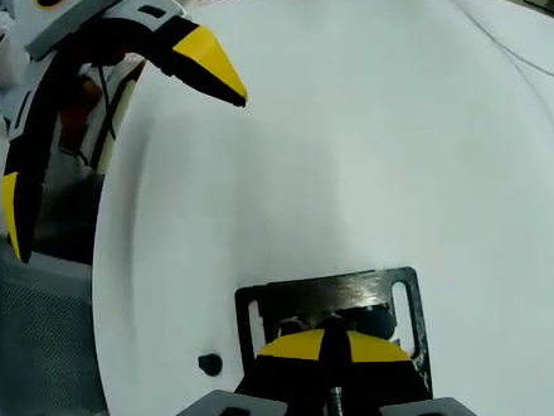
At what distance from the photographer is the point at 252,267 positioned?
20.7 centimetres

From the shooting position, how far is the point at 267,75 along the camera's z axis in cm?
28.1

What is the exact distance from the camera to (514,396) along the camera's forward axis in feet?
0.376

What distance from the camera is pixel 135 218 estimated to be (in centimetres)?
24.9

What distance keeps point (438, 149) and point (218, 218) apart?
0.682 feet

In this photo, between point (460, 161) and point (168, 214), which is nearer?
point (460, 161)

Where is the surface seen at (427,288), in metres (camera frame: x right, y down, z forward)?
(0.111, 0.062, 0.172)

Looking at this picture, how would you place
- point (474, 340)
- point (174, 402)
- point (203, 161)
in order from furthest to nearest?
point (203, 161) > point (174, 402) > point (474, 340)

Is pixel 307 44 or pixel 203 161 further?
pixel 307 44

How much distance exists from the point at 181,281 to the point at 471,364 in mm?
248

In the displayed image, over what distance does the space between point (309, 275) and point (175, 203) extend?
5.54 inches

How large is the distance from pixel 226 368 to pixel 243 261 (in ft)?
0.293

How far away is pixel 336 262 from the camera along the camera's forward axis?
0.195m

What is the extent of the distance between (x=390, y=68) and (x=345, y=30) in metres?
0.096

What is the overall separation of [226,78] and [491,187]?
0.764ft

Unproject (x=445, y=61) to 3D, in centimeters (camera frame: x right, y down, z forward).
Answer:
(19.8, -18.4, 24.4)

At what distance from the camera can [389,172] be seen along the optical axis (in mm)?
210

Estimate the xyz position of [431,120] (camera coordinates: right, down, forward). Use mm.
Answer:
(148, -87, 220)

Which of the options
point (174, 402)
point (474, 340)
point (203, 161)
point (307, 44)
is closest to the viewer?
point (474, 340)

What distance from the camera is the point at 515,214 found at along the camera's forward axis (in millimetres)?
170

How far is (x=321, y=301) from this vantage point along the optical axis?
146 millimetres

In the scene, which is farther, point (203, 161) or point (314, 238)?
point (203, 161)

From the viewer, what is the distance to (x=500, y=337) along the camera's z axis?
14.0cm
